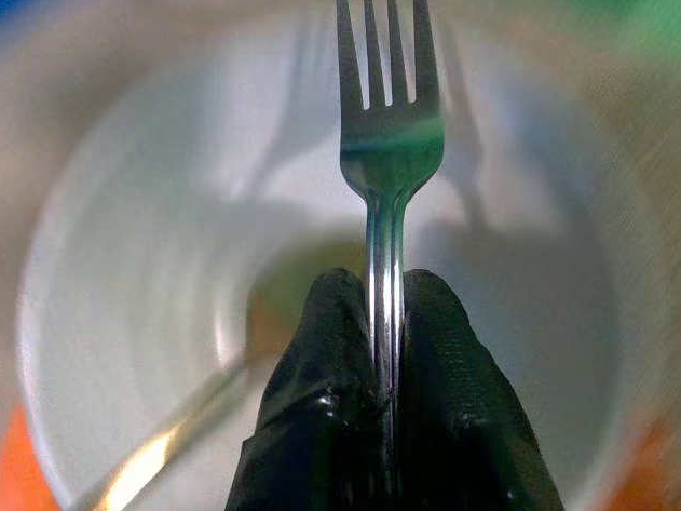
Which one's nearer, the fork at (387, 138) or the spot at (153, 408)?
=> the fork at (387, 138)
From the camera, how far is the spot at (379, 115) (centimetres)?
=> 11 centimetres
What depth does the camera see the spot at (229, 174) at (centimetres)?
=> 15 centimetres
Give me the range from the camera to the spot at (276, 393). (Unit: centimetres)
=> 7 centimetres
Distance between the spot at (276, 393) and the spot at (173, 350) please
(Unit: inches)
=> 3 inches
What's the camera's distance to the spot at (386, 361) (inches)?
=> 3 inches
